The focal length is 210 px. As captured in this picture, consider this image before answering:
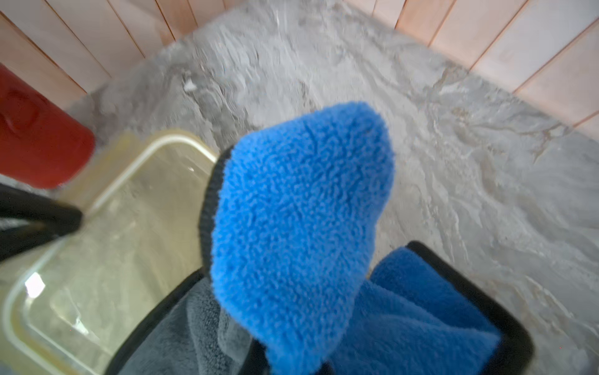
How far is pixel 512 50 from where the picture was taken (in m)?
0.290

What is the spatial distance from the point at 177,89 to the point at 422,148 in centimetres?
35.3

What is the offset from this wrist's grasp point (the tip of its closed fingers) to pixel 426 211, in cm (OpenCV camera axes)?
(15.1, -2.4, 13.2)

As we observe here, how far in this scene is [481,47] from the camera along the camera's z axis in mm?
311

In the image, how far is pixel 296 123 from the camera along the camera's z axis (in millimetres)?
64

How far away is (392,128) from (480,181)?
0.361 ft

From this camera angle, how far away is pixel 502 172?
23.9 cm

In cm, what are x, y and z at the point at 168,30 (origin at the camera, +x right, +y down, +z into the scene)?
(-22.1, -26.9, 39.1)

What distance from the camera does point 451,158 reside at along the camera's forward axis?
249mm

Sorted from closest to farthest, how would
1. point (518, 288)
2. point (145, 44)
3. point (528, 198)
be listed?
point (518, 288) → point (528, 198) → point (145, 44)

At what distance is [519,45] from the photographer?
283 millimetres

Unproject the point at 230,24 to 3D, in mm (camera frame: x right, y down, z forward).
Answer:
(-101, -267, 373)

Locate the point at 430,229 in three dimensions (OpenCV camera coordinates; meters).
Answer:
(0.151, 0.044, 0.220)

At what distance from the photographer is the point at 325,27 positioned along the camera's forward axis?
0.354 meters

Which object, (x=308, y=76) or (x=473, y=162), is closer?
(x=473, y=162)

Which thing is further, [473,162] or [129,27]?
[129,27]

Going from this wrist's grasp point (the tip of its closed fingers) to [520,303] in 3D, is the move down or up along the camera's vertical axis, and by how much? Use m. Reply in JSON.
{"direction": "down", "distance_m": 0.050}

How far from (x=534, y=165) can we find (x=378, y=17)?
0.301 m

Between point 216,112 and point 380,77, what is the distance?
242mm

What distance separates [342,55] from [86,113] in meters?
0.397

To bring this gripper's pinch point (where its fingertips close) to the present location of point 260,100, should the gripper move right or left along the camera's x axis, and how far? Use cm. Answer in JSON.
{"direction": "left", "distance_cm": 4.0}

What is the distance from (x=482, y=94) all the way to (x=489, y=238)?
18.8 centimetres

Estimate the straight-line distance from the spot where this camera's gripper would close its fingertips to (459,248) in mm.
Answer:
209

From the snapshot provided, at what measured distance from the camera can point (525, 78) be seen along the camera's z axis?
29.2 cm

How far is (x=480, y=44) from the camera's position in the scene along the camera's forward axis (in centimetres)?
31.0

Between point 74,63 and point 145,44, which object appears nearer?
point 74,63

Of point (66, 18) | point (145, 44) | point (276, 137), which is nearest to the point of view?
point (276, 137)
